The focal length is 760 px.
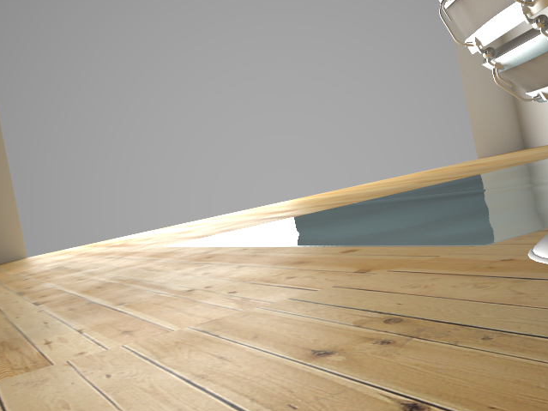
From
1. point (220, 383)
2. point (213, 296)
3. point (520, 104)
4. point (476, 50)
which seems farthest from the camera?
point (520, 104)

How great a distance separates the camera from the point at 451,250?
161cm

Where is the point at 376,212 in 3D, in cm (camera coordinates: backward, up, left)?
(-317, -3, -43)

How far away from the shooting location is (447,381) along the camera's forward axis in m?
0.73

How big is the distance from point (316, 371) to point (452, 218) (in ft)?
4.90

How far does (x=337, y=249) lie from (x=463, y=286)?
901 mm

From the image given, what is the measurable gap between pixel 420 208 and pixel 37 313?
59.6 inches

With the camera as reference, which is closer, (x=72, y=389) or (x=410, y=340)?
(x=410, y=340)

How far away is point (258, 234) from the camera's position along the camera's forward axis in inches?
129

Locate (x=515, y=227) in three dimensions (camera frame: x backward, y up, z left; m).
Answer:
(-1.76, -0.05, -0.56)

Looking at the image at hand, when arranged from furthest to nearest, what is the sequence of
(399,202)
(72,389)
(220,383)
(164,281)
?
1. (399,202)
2. (164,281)
3. (72,389)
4. (220,383)

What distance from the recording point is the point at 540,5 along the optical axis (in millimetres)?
1066

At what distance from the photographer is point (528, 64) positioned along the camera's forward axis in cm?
131

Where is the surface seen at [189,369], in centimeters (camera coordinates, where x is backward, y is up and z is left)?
(-101, -21, 11)

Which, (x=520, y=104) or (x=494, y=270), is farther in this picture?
(x=520, y=104)

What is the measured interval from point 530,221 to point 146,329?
96 cm

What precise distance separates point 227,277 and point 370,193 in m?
3.20

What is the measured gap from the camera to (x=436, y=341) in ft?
2.92

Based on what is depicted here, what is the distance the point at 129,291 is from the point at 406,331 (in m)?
1.27

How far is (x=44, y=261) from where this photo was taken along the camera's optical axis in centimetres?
486

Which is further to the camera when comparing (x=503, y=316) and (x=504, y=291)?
(x=504, y=291)

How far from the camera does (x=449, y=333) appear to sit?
916 mm

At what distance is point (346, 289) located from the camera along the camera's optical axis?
1.39 m
